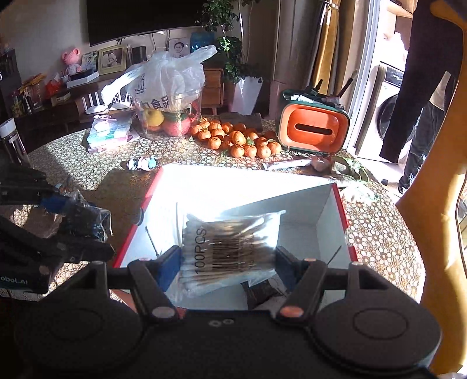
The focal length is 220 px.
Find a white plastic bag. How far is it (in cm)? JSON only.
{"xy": [229, 252], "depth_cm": 13.6}
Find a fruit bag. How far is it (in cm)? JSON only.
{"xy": [164, 87], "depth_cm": 48.5}
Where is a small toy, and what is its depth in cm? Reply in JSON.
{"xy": [145, 163], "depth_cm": 48.3}
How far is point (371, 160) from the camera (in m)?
1.576
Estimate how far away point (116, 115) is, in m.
0.621
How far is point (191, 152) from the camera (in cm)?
56.3
